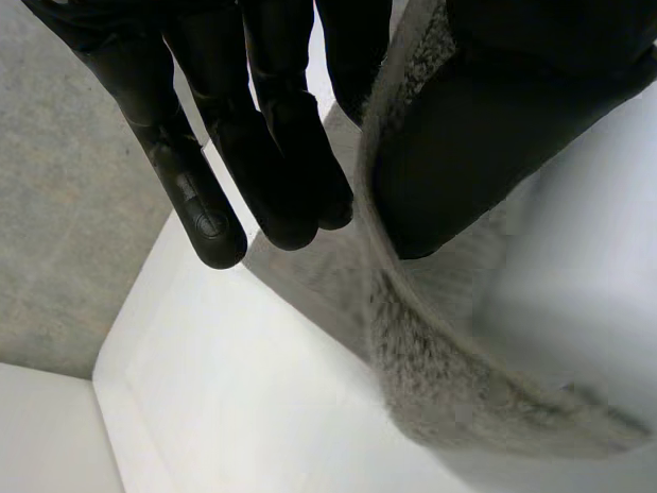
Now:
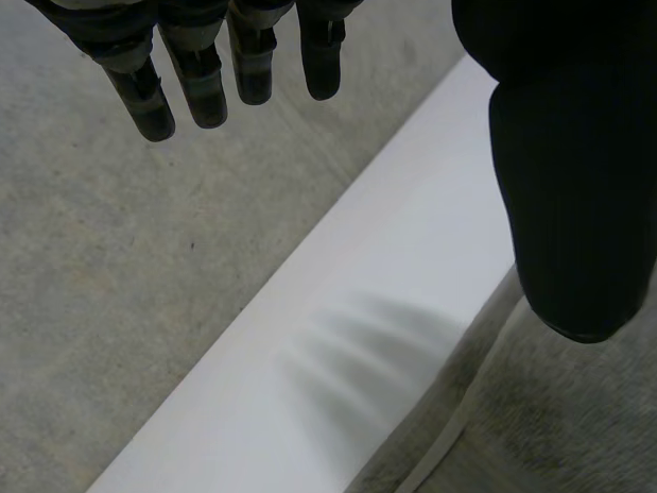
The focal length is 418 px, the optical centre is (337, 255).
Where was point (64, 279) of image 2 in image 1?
[38, 195]
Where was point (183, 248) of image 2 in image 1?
[121, 155]
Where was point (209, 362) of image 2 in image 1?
[166, 234]
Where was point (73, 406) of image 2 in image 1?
[78, 282]
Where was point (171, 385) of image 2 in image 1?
[143, 256]
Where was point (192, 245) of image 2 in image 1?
[127, 152]
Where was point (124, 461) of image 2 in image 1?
[127, 309]
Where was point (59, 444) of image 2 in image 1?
[77, 309]
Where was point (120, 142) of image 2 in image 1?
[43, 78]
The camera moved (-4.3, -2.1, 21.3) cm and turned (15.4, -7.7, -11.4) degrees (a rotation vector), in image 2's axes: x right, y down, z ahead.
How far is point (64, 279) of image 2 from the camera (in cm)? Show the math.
Same point in image 1: (38, 195)
Lens distortion: small
Without the rotation = (38, 195) rotated by (-15.4, 7.7, 11.4) degrees = (125, 260)
Disparity in x = 125 - 64 = 61 px
Pixels from centre = 125 - 337 = -212 px
Depth = (focal length · move right - pixels from centre · move ahead) / disparity = (418 · (-4.3) - (-212) · 21.3) / 61 = (-1797.4 - (-4515.6)) / 61 = 2718.2 / 61 = 44.6 cm
